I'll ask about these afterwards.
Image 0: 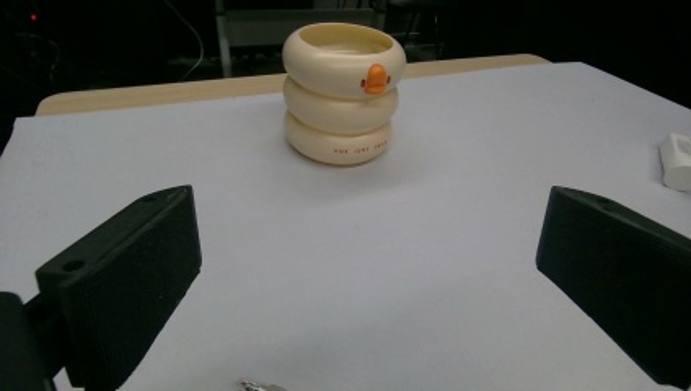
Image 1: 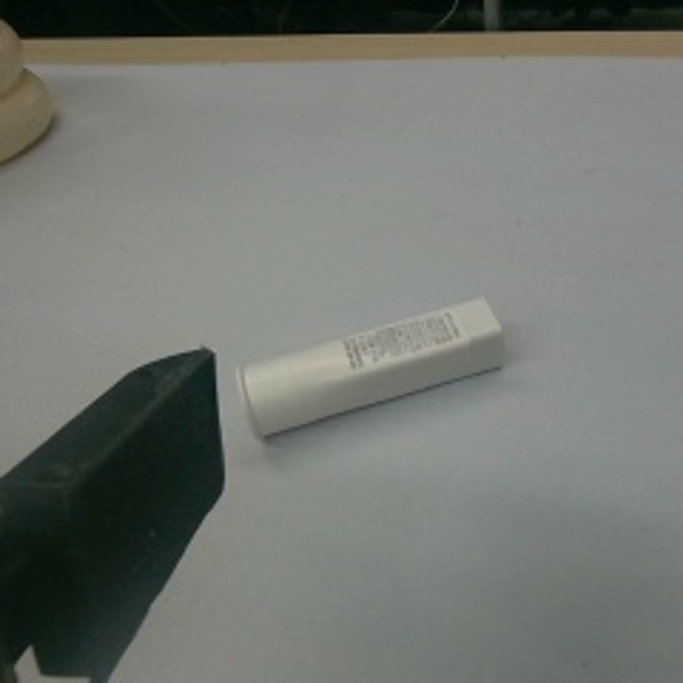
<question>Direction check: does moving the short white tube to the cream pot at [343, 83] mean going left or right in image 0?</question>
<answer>left</answer>
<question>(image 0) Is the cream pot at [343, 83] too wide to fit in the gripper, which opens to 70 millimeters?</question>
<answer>yes</answer>
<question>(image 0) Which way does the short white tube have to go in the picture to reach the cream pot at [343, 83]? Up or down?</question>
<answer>up</answer>
